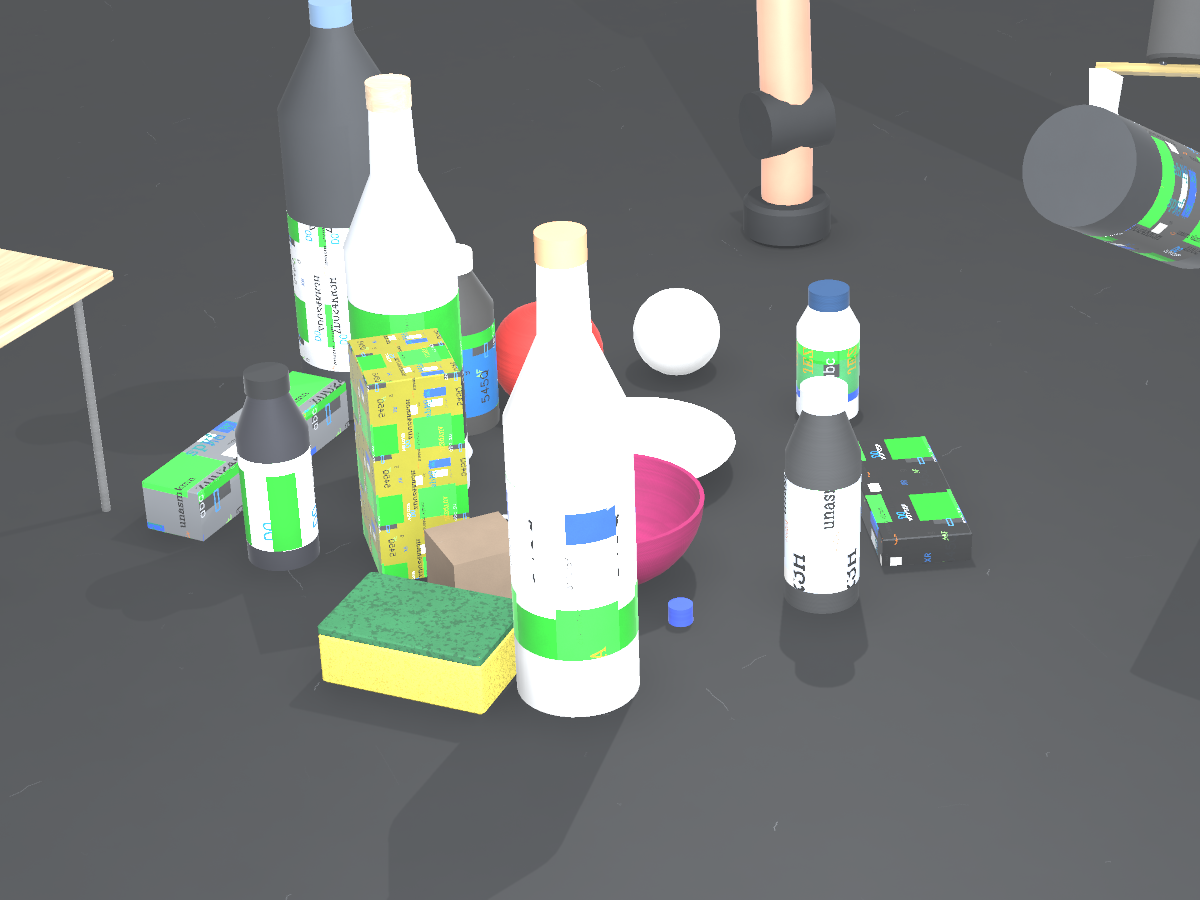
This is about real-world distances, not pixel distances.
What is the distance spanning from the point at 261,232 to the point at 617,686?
83.3 centimetres

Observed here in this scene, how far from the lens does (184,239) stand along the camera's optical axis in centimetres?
219.8

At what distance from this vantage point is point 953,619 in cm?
159.6

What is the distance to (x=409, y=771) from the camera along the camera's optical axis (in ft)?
4.806

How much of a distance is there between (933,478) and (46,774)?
0.632 metres

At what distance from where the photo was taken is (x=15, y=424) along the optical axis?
1885mm

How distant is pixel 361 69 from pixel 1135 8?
1201 mm

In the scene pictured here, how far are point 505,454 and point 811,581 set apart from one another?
249 millimetres

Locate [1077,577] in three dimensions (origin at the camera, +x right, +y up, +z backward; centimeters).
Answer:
(31.3, -8.4, -163.8)

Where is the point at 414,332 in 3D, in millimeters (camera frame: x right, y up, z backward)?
(-123, 78, -1657)

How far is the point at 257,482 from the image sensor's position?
1.648 meters

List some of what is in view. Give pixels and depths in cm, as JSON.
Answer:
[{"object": "sponge", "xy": [420, 642], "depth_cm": 151.4}]

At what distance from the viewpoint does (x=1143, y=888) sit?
1.346 metres

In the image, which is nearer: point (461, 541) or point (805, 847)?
point (805, 847)

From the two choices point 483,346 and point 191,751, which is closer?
point 191,751

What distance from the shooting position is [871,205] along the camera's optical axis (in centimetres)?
222.0

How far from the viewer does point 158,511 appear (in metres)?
1.722
